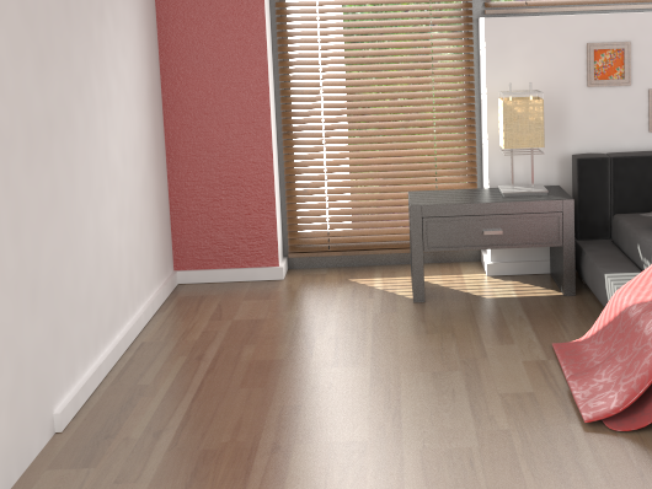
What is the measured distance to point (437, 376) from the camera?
3727 millimetres

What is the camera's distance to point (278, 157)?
5.35m

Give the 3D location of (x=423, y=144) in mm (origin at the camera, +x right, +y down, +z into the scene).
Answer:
(476, -488, 5276)

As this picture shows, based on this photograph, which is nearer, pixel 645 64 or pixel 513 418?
pixel 513 418

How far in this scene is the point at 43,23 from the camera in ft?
11.2

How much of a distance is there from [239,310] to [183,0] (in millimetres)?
1455

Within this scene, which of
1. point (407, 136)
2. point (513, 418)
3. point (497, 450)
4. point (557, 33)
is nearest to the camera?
point (497, 450)

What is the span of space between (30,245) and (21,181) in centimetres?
19

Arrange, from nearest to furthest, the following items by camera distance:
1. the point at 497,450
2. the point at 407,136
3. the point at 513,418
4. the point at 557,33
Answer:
the point at 497,450, the point at 513,418, the point at 557,33, the point at 407,136

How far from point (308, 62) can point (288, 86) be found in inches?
6.0

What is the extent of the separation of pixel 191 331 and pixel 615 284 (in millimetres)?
1688

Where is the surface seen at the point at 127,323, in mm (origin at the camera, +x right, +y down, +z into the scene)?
(-768, 306, 4360)

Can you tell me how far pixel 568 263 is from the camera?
4622 mm

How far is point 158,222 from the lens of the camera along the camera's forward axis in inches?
196

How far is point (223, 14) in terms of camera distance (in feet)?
16.5

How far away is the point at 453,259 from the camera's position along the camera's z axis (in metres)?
5.41

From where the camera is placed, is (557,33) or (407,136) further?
(407,136)

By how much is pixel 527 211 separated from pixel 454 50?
1013 millimetres

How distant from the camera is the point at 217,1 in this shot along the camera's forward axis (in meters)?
5.01

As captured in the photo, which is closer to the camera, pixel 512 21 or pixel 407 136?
pixel 512 21

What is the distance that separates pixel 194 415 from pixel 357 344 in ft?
2.77

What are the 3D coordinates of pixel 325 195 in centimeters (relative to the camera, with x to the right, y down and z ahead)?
(0, -24, 537)

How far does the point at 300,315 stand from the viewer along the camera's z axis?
4603mm
